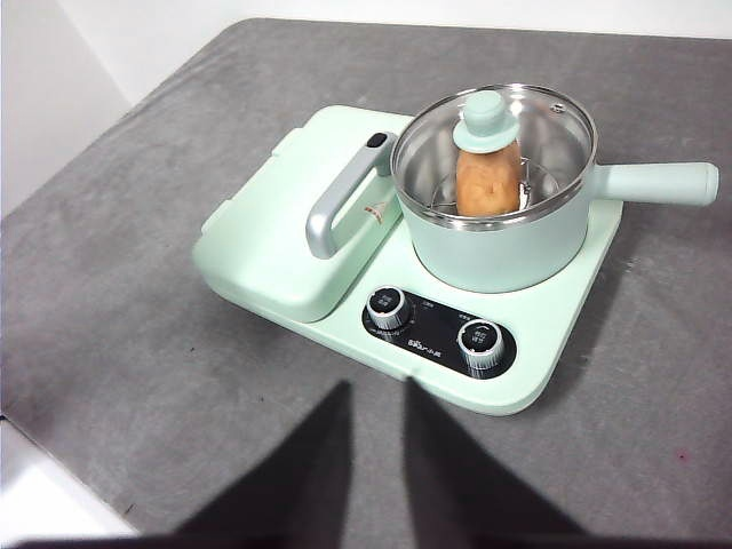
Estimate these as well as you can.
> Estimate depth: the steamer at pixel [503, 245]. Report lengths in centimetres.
37.8 cm
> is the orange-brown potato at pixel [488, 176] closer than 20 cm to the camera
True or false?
false
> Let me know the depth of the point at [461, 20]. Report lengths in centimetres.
80.0 cm
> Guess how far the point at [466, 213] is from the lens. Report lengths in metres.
0.406 m
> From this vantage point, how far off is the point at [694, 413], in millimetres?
384 mm
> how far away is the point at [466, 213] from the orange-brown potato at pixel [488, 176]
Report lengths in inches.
1.3 in
